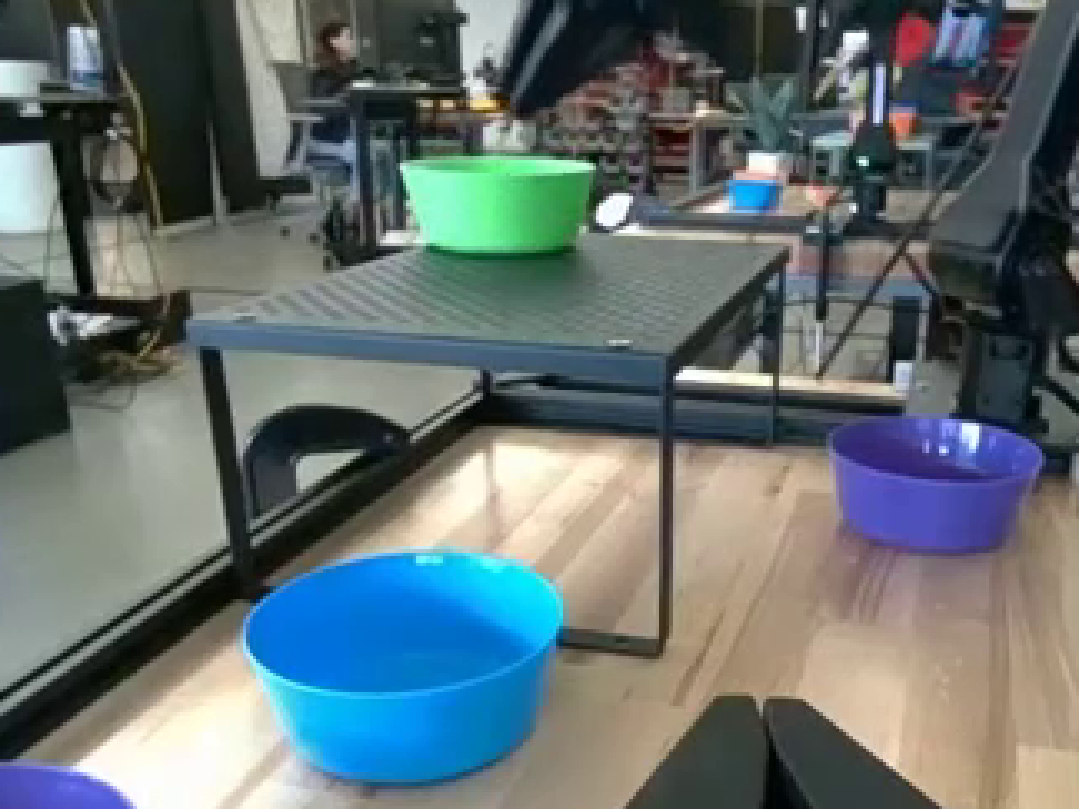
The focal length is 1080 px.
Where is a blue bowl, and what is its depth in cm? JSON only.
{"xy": [397, 640], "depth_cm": 46.0}
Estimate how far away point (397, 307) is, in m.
0.488
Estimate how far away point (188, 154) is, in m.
4.086
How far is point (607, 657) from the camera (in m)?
0.479
